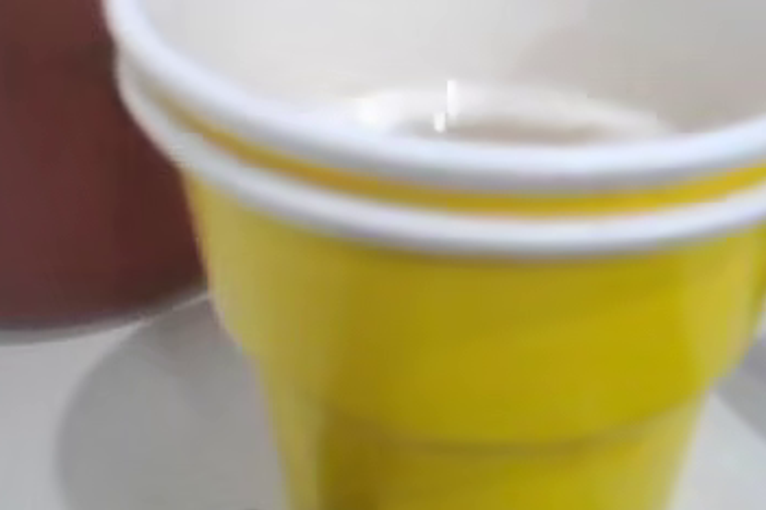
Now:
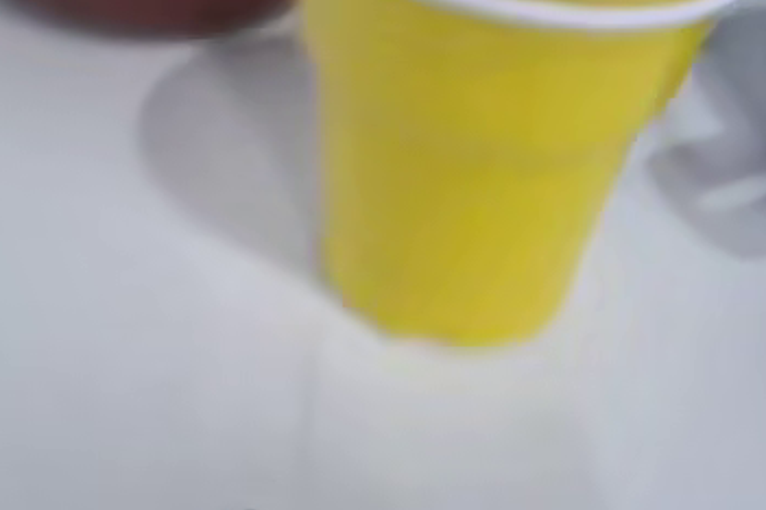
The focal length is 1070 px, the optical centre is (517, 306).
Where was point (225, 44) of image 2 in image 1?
[166, 317]
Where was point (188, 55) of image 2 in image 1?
[122, 337]
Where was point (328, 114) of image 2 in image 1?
[272, 413]
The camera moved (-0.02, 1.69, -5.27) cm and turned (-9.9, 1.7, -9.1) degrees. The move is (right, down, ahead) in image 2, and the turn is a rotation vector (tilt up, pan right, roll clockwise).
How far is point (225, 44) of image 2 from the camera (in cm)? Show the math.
In image 1: (166, 317)
Lens distortion: small
Corrected for the turn = (166, 317) rotated by (9.9, -1.7, 9.1) degrees = (142, 70)
Shift in x = 142 − 225 = -83 px
Pixels from centre = 142 − 517 = -375 px
Depth = (focal length × move right − pixels from centre × move ahead) / shift = (1070 × (-0.02) − (-375) × (-5.27)) / (-83) = (-21.4 − 1976.25) / (-83) = -1997.65 / (-83) = 24.1 cm
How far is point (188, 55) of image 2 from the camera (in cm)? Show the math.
In image 1: (122, 337)
Lens distortion: small
Corrected for the turn = (122, 337) rotated by (9.9, -1.7, 9.1) degrees = (94, 83)
Shift in x = 94 − 188 = -94 px
Pixels from centre = 94 − 517 = -423 px
Depth = (focal length × move right − pixels from centre × move ahead) / shift = (1070 × (-0.02) − (-423) × (-5.27)) / (-94) = (-21.4 − 2229.21) / (-94) = -2250.61 / (-94) = 23.9 cm
